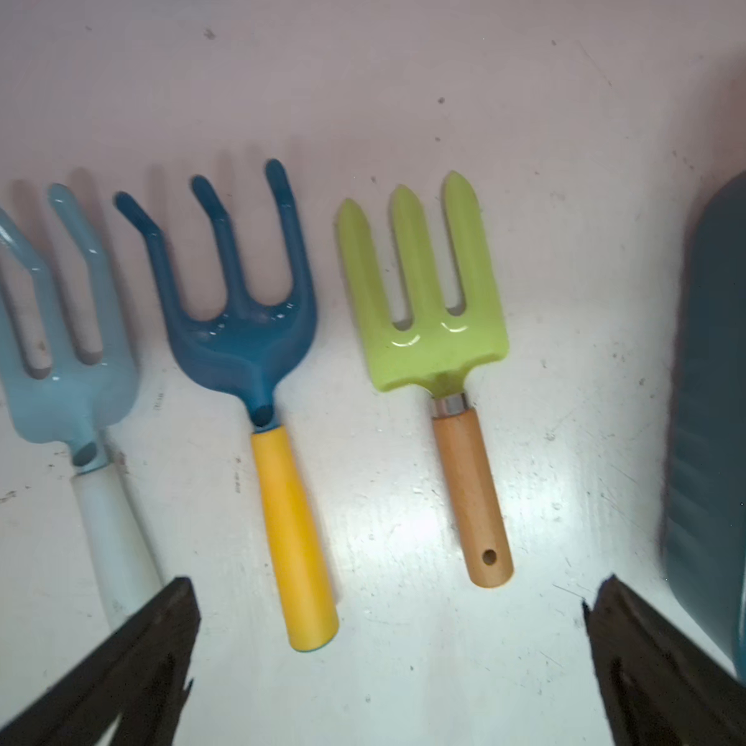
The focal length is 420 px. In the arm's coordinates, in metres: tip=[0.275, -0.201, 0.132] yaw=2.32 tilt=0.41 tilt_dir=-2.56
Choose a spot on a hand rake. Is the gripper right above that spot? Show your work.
Hand rake: at (64, 405)
Where the gripper would land: (375, 455)
Gap right in the image ≈ -0.145 m
Gap up in the image ≈ 0.028 m
Image right, in the arm's axes = (cos(yaw), sin(yaw)) = (cos(2.32), sin(2.32)) = (-0.681, 0.732)
Image up, in the arm's axes = (-sin(yaw), cos(yaw)) = (-0.732, -0.681)
Move = gap right * image right + gap up * image up = -0.145 * (-0.681, 0.732) + 0.028 * (-0.732, -0.681) = (0.078, -0.125) m
Goal = tip + move = (0.275, -0.201) + (0.078, -0.125) = (0.353, -0.326) m
Distance to move = sqrt(0.078^2 + (-0.125)^2) = 0.147 m
Lined up (within 0.02 m)? 0.147 >= 0.02, so no
